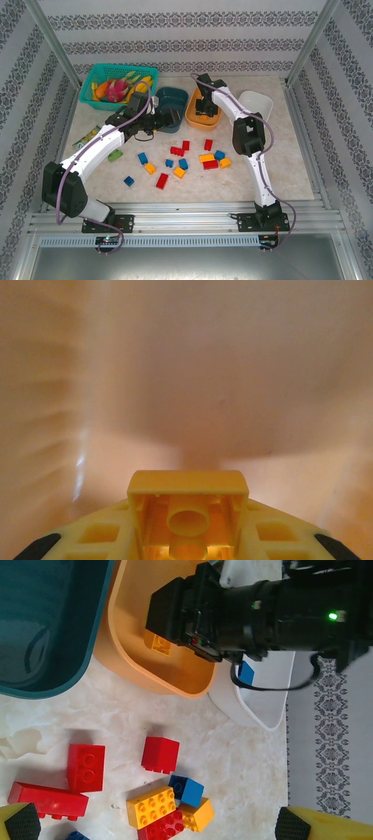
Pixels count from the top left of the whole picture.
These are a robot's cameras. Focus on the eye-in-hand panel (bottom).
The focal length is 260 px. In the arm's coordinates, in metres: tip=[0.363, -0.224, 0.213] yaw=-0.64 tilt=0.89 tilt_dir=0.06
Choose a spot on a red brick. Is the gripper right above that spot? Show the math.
Red brick: at (160, 832)
Going straight down, the gripper lands at: (8, 770)
Gap right in the image ≈ 0.172 m
Gap up in the image ≈ -0.089 m
Image right, in the arm's axes = (cos(yaw), sin(yaw)) = (cos(-0.64), sin(-0.64)) = (0.802, -0.597)
Image up, in the arm's axes = (-sin(yaw), cos(yaw)) = (0.597, 0.802)
Move = gap right · image right + gap up · image up = 0.172 · (0.802, -0.597) + (-0.089) · (0.597, 0.802) = (0.085, -0.174) m
New position = tip + move = (0.363, -0.224) + (0.085, -0.174) = (0.448, -0.398) m
Distance to move = √(0.085² + (-0.174)²) = 0.194 m
Lined up (within 0.02 m)? 0.194 ≥ 0.02, so no
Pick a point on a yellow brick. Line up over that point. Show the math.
Yellow brick: at (153, 805)
Going straight down, the gripper lands at: (8, 770)
Gap right in the image ≈ 0.158 m
Gap up in the image ≈ -0.051 m
Image right, in the arm's axes = (cos(yaw), sin(yaw)) = (cos(-0.64), sin(-0.64)) = (0.802, -0.597)
Image up, in the arm's axes = (-sin(yaw), cos(yaw)) = (0.597, 0.802)
Move = gap right · image right + gap up · image up = 0.158 · (0.802, -0.597) + (-0.051) · (0.597, 0.802) = (0.096, -0.135) m
New position = tip + move = (0.363, -0.224) + (0.096, -0.135) = (0.459, -0.359) m
Distance to move = √(0.096² + (-0.135)²) = 0.166 m
Lined up before moving (within 0.02 m)? 0.166 ≥ 0.02, so no
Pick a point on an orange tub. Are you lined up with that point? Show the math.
Orange tub: at (139, 667)
Going straight down, the gripper lands at: (8, 770)
Gap right in the image ≈ 0.095 m
Gap up in the image ≈ 0.099 m
Image right, in the arm's axes = (cos(yaw), sin(yaw)) = (cos(-0.64), sin(-0.64)) = (0.802, -0.597)
Image up, in the arm's axes = (-sin(yaw), cos(yaw)) = (0.597, 0.802)
Move = gap right · image right + gap up · image up = 0.095 · (0.802, -0.597) + 0.099 · (0.597, 0.802) = (0.135, 0.023) m
New position = tip + move = (0.363, -0.224) + (0.135, 0.023) = (0.498, -0.201) m
Distance to move = √(0.135² + 0.023²) = 0.137 m
Lined up (within 0.02 m)? 0.137 ≥ 0.02, so no
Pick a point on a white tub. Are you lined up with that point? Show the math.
White tub: at (267, 710)
Going straight down, the gripper lands at: (8, 770)
Gap right in the image ≈ 0.411 m
Gap up in the image ≈ 0.084 m
Image right, in the arm's axes = (cos(yaw), sin(yaw)) = (cos(-0.64), sin(-0.64)) = (0.802, -0.597)
Image up, in the arm's axes = (-sin(yaw), cos(yaw)) = (0.597, 0.802)
Move = gap right · image right + gap up · image up = 0.411 · (0.802, -0.597) + 0.084 · (0.597, 0.802) = (0.380, -0.178) m
New position = tip + move = (0.363, -0.224) + (0.380, -0.178) = (0.743, -0.402) m
Distance to move = √(0.380² + (-0.178)²) = 0.420 m
Lined up (within 0.02 m)? 0.420 ≥ 0.02, so no
